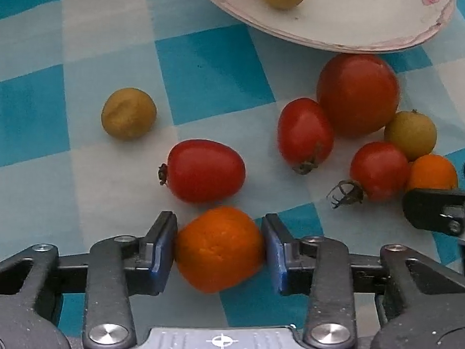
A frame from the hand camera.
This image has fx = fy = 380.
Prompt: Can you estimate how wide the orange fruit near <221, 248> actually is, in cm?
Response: 3.3 centimetres

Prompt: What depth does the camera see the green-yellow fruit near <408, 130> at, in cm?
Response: 17.3 centimetres

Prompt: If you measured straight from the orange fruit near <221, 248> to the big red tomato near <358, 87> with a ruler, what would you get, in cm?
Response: 10.0 centimetres

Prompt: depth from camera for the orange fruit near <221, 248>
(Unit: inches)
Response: 5.0 inches

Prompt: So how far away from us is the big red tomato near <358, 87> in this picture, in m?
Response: 0.170 metres

